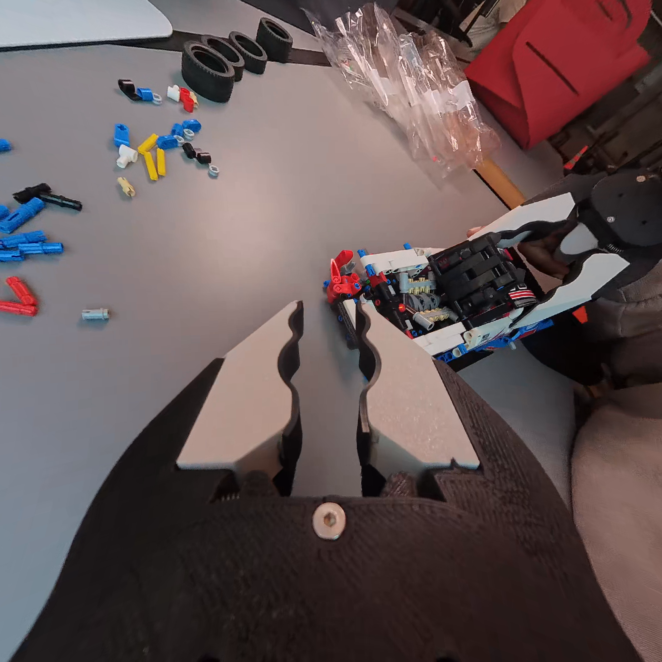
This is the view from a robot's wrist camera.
> Which is farther away in this picture, the surface at <191, 479> or the surface at <320, 652>?
The surface at <191, 479>.
> Is the surface at <195, 311> or is the surface at <29, 596> the farther one from the camera?
The surface at <195, 311>.
> In this image, is the surface at <447, 468> over 40 mm away from the camera? Reply YES or NO.
YES.
